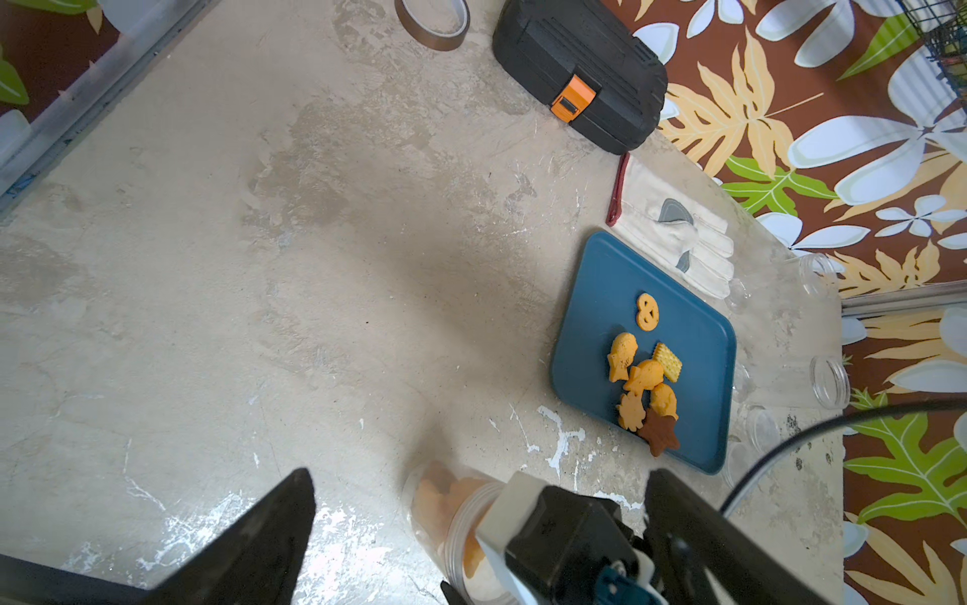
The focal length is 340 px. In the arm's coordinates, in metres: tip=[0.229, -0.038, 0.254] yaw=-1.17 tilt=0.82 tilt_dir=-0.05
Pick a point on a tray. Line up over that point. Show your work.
Tray: pixel (596, 293)
Where the gripper would land: (369, 421)
Error right in the picture ≈ 0.272 m
Error up in the picture ≈ 0.139 m
Picture right, in the arm's axes = (cos(yaw), sin(yaw)) = (cos(-1.17), sin(-1.17)) = (0.390, -0.921)
Picture up, in the arm's axes = (-sin(yaw), cos(yaw)) = (0.921, 0.390)
Move = error right * picture right + error up * picture up = 0.272 * (0.390, -0.921) + 0.139 * (0.921, 0.390) = (0.234, -0.196) m
New position = tip + move = (0.229, -0.038) + (0.234, -0.196) = (0.463, -0.234) m
Distance to move = sqrt(0.234^2 + (-0.196)^2) = 0.305 m
Already lined up (within 0.02 m)? 0.305 >= 0.02, so no
